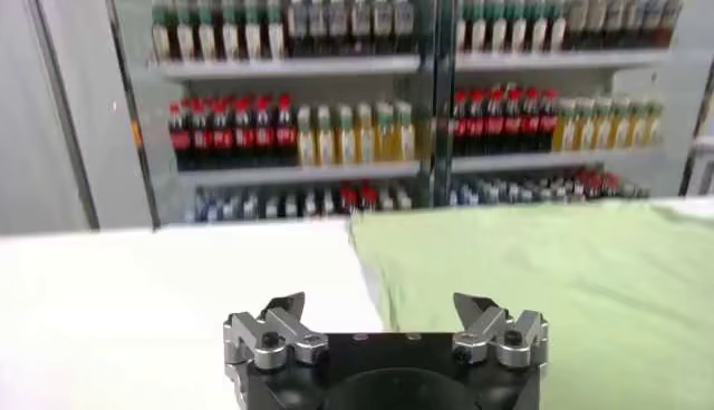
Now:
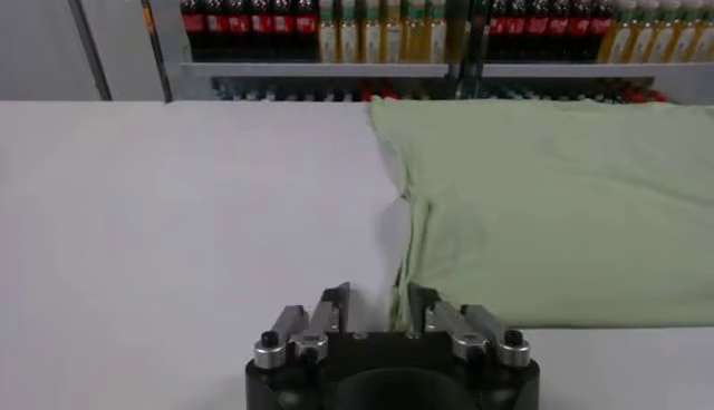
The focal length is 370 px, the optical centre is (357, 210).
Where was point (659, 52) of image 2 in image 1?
[603, 142]
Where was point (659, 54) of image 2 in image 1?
[604, 143]
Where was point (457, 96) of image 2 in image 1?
[431, 187]
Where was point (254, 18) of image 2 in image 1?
[238, 133]
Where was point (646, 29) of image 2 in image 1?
[588, 124]
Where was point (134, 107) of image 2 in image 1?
[122, 238]
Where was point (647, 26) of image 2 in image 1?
[588, 121]
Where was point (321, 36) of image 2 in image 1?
[300, 143]
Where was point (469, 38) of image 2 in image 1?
[435, 137]
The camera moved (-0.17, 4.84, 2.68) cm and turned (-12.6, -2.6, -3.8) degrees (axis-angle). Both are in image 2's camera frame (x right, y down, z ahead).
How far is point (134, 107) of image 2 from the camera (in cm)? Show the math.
Match in image 1: (122, 238)
Lens distortion: small
Corrected for the turn = (122, 238) rotated by (12.6, 2.6, 3.8) degrees = (144, 142)
Disparity in y = 142 − 107 = 35 px
Pixels from centre = 142 − 210 = -68 px
Depth = (focal length × move down − pixels from centre × move ahead) ÷ disparity = (370 × 4.84 − (-68) × 2.68) ÷ 35 = (1790.8 − (-182.24)) ÷ 35 = 1973.04 ÷ 35 = 56.4 cm
